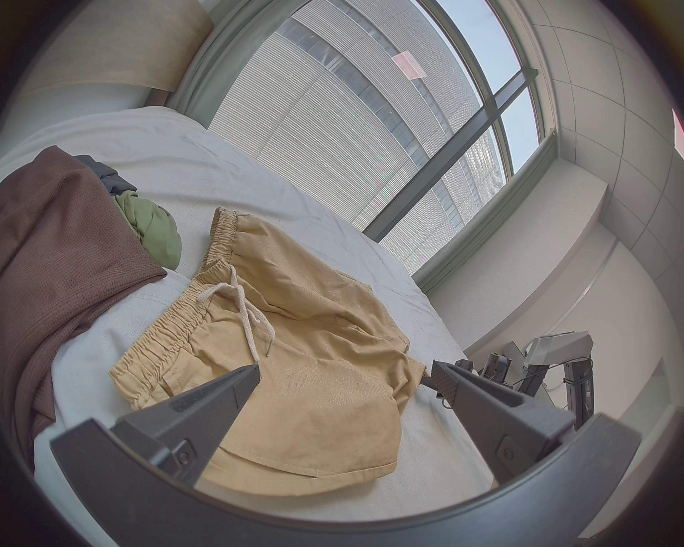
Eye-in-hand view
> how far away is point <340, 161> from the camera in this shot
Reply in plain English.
Along the camera's viewing axis, point <340, 161> is 1099 mm out.
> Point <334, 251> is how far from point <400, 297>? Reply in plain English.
The distance separating point <400, 297> and point <334, 251> is roughly 370 mm.
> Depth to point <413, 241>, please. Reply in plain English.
The z-distance from the camera to point <413, 241> is 1669 mm.
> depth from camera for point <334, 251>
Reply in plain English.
From the viewpoint of this photo, point <334, 251> is 611 mm away.
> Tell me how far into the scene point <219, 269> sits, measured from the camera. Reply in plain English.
In camera coordinates, point <219, 269> has a depth of 185 mm.
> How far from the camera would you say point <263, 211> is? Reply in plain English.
From where the picture was taken, point <263, 211> is about 451 mm away.
